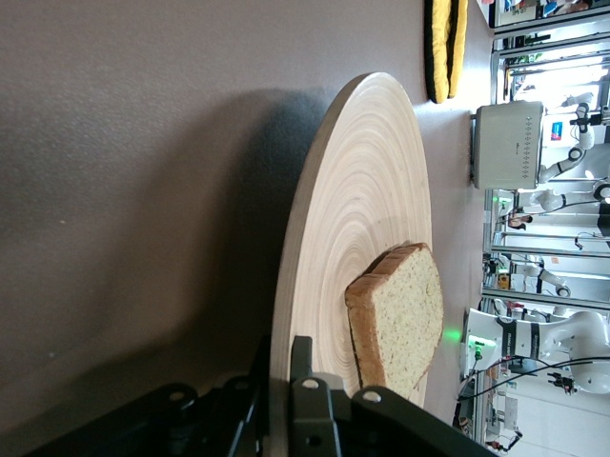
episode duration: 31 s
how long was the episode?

The episode lasted 31 s.

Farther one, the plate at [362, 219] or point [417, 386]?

Point [417, 386]

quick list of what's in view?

A slice of bread on a round wooden plate, a black gripper, a yellow and black cloth item, a pale box-shaped object and several white robot arms in the background.

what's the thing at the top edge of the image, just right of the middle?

yellow and black fabric item

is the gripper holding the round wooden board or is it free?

gripper is holding it

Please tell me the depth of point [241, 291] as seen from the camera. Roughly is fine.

187mm

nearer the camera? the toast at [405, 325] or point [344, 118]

Point [344, 118]

